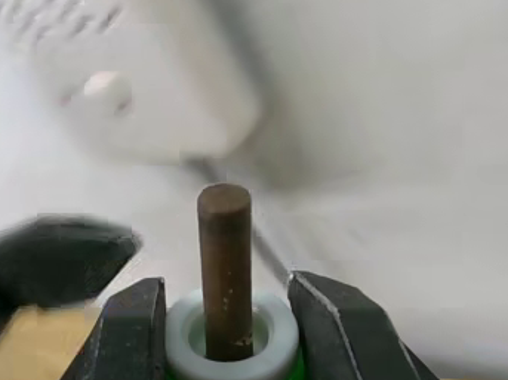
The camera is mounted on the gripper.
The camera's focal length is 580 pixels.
In this image, the depth of the wick is roughly 81mm.
The actual length of the wick is close to 26mm.
